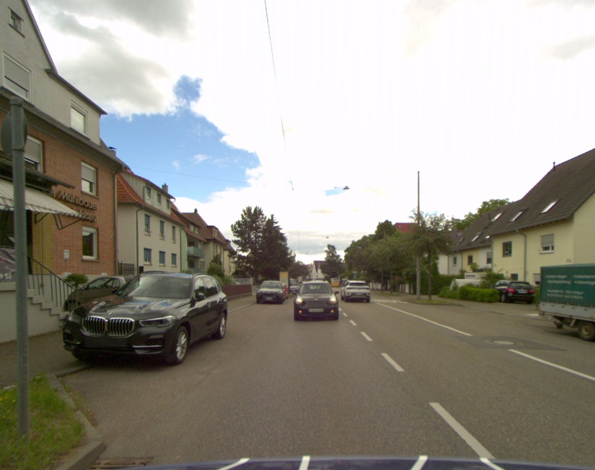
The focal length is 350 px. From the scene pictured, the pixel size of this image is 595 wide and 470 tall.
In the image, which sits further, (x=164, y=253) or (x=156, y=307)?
(x=164, y=253)

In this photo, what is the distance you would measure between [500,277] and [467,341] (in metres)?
19.9

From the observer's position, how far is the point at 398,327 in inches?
473

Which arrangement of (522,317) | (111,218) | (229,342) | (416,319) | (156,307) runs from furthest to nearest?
(111,218) → (522,317) → (416,319) → (229,342) → (156,307)

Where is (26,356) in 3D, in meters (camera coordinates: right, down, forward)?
(-5.58, 2.51, 7.01)

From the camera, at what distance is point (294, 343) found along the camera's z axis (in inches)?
357

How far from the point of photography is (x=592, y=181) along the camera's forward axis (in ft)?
76.5

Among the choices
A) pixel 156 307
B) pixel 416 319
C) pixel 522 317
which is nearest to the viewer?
pixel 156 307

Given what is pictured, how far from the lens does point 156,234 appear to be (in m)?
31.6

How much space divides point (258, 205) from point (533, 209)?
3536cm

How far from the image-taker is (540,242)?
2493cm

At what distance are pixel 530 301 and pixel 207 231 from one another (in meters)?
46.4

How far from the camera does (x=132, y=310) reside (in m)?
6.27

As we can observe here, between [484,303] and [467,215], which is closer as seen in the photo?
[484,303]

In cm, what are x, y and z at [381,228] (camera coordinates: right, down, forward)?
(1438, -87, 5962)

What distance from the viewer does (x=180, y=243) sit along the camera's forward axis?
125 ft

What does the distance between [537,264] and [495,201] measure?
5043 centimetres

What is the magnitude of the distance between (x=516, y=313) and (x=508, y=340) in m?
9.13

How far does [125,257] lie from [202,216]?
109 feet

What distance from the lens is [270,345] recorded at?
8.76m

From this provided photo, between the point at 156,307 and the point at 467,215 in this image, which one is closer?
the point at 156,307

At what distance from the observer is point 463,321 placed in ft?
45.8

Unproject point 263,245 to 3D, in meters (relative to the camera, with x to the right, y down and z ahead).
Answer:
(-4.75, 1.64, 49.02)
